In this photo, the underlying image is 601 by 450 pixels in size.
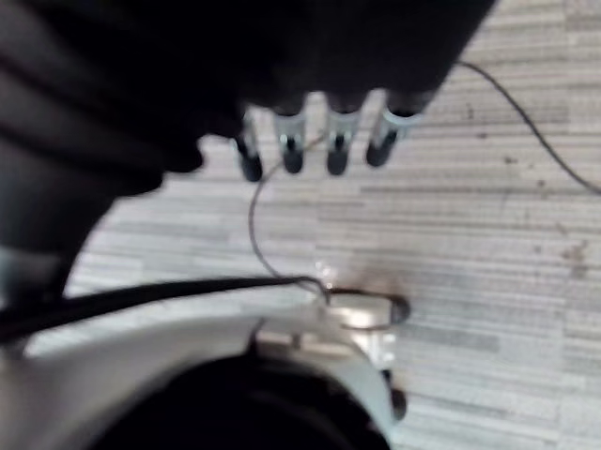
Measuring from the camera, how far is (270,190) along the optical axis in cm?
67.1

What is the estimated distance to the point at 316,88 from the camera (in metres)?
0.065

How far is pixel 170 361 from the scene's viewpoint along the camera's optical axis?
125 millimetres

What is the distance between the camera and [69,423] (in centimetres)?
8.9

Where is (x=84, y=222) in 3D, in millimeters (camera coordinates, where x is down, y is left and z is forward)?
(-5, 73, 100)

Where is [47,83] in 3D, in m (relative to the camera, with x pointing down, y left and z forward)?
(-0.029, 0.046, 0.053)

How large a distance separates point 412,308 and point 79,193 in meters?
0.618

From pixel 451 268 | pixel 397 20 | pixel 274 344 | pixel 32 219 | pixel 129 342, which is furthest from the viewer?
pixel 451 268

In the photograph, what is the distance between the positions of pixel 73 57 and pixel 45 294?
0.097m

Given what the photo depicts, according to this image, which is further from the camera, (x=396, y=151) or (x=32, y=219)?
(x=396, y=151)

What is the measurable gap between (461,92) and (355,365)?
580mm

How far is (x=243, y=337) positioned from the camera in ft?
0.549

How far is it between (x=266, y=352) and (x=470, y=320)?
20.99 inches

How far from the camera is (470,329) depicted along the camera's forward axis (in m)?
0.552

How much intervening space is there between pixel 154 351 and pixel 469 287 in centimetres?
58.9

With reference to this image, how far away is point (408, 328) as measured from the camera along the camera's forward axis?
58.7 centimetres

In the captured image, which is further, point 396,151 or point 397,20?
point 396,151

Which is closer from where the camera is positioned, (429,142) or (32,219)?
(32,219)

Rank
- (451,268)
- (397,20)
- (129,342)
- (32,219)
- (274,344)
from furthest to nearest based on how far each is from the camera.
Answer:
(451,268) > (274,344) > (129,342) > (32,219) > (397,20)

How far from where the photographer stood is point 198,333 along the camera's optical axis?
0.494ft

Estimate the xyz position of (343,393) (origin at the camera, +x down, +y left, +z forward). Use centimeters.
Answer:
(10.7, -3.4, 19.2)

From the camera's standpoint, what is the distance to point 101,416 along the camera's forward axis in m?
0.096
